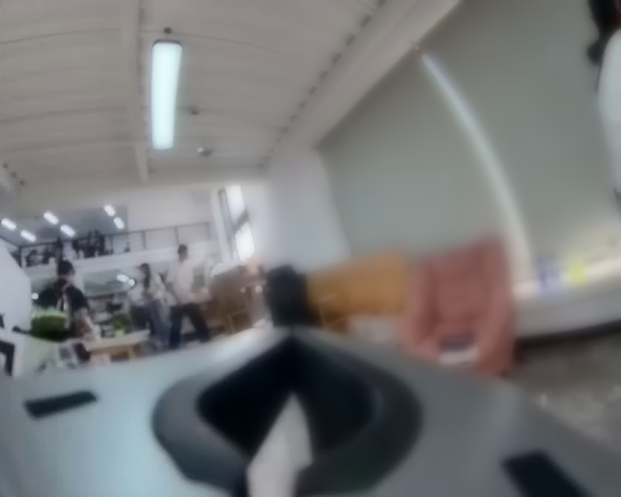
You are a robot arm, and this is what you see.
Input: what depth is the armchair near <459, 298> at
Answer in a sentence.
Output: I'd say 4.2 ft.
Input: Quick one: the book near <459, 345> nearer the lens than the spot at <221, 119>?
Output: Yes
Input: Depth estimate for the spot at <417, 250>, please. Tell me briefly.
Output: 6.4 ft, roughly.
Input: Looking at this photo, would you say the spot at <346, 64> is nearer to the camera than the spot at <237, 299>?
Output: Yes
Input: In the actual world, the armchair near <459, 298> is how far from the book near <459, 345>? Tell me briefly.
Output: About 1.3 ft.
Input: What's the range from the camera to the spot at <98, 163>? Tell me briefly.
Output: Approximately 6.2 ft.
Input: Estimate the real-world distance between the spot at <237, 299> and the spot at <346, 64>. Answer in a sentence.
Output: It's about 11.2 ft.
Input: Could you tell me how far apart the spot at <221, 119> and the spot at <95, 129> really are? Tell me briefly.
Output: Around 4.5 ft.
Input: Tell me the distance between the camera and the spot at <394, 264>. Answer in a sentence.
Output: I'd estimate 6.2 ft.
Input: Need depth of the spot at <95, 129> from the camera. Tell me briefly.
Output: Depth: 4.7 ft.
